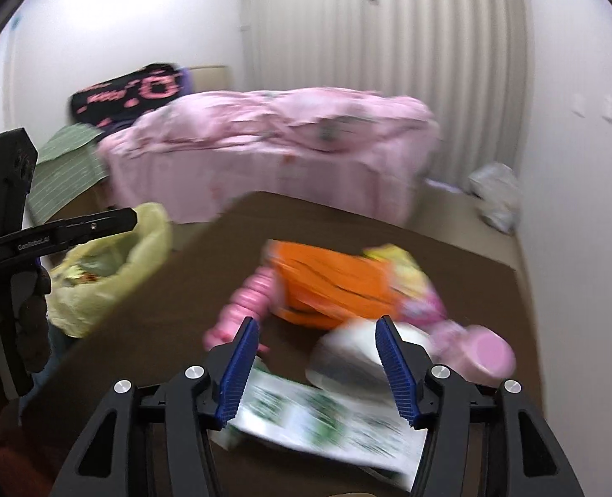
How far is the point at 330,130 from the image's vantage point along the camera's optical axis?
1.465 ft

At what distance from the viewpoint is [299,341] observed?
25.1cm

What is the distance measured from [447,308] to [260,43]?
303.3 centimetres

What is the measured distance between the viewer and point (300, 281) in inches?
9.24

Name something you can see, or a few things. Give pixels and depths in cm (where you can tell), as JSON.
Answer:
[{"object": "bed", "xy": [270, 143], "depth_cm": 61.0}, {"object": "green checked cloth", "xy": [64, 164]}]

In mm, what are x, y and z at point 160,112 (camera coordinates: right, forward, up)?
(-553, 766, 516)

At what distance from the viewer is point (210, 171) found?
72.0 centimetres

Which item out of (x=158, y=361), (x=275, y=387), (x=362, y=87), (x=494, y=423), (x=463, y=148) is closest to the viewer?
(x=494, y=423)

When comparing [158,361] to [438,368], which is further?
[158,361]

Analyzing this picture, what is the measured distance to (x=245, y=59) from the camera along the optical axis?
7.605 ft

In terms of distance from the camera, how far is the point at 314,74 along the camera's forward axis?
210.0 centimetres

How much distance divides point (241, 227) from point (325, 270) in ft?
0.673

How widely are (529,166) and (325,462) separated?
1.949m

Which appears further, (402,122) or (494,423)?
(402,122)

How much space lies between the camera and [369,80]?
73.99 inches

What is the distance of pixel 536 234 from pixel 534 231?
0.116ft

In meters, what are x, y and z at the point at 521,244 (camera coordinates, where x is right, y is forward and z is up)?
(1.283, 1.150, 0.041)

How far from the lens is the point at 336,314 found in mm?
224
